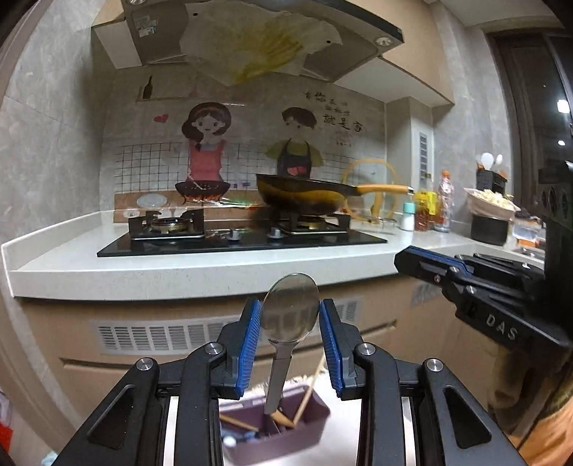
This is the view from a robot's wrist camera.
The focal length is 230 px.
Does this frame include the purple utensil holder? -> Yes.
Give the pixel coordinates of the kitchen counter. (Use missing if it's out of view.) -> <174, 274>
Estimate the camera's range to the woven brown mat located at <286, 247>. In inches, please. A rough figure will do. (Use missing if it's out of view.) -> missing
